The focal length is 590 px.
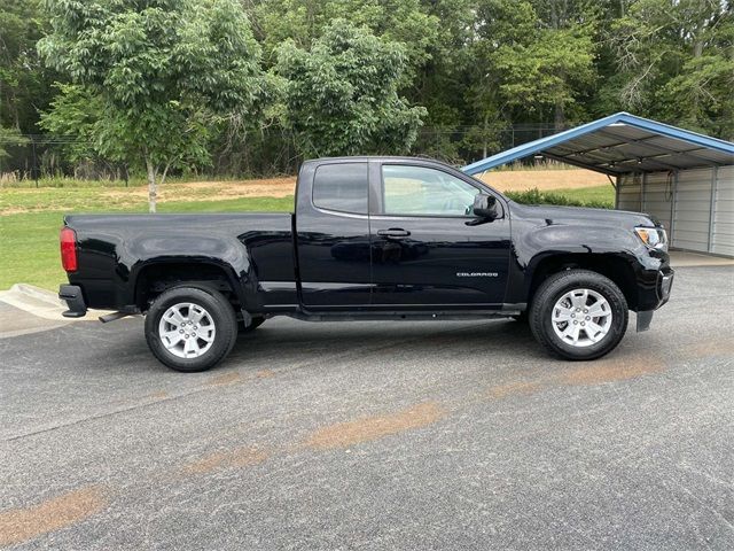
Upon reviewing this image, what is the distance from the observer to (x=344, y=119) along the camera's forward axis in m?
14.8

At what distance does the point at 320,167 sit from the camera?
5.77 m

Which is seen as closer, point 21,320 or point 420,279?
point 420,279

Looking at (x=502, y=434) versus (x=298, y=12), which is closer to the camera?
(x=502, y=434)

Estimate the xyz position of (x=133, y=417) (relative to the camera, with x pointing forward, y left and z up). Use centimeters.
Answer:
(441, 176, -107)

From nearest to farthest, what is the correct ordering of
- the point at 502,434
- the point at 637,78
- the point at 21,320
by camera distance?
1. the point at 502,434
2. the point at 21,320
3. the point at 637,78

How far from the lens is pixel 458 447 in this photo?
3779 millimetres

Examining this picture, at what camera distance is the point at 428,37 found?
1340 inches

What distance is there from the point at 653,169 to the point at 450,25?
25.3m

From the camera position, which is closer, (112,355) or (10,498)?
(10,498)

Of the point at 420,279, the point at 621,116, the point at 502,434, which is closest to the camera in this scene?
the point at 502,434

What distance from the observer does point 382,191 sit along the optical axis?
18.5ft

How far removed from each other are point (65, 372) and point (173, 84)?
23.8ft

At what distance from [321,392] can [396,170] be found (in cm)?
227

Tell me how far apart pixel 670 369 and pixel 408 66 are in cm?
3264

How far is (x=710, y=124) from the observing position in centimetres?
3119

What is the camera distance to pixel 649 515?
2.98m

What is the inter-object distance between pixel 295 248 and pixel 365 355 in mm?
1337

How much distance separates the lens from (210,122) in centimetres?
1287

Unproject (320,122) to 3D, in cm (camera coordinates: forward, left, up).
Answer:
(1488, 118, 388)

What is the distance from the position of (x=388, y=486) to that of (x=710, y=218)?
45.5 ft

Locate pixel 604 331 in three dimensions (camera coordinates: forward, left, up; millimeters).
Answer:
(5492, -2227, -521)

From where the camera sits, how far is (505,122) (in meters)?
42.0
